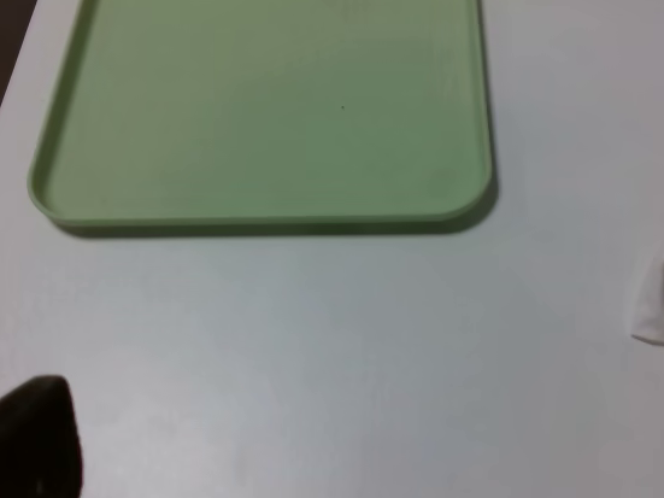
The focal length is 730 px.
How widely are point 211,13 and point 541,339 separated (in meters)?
0.274

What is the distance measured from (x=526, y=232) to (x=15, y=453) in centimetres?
31.0

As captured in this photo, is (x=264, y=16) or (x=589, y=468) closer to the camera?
(x=589, y=468)

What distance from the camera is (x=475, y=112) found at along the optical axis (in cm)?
40.1

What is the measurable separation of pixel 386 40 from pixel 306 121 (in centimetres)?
7.4

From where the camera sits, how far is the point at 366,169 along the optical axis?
1.276ft

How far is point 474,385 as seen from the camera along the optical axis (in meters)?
0.334

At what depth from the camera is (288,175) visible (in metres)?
0.390

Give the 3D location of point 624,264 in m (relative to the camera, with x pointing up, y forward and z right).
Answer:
(-0.008, 0.357, 0.144)

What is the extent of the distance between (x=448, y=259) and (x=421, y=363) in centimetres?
5.6

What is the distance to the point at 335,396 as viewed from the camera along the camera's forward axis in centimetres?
33.6

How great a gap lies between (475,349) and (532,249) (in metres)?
0.061

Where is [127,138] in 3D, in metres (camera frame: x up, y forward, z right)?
(0.061, 0.408, -0.113)

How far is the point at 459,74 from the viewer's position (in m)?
0.416

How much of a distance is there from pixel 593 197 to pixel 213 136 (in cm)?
20.5

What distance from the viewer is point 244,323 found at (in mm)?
357

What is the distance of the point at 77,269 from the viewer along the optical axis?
37.8 cm

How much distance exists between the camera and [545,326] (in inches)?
13.62

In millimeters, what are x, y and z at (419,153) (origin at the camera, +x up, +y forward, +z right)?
(51, 392, 47)
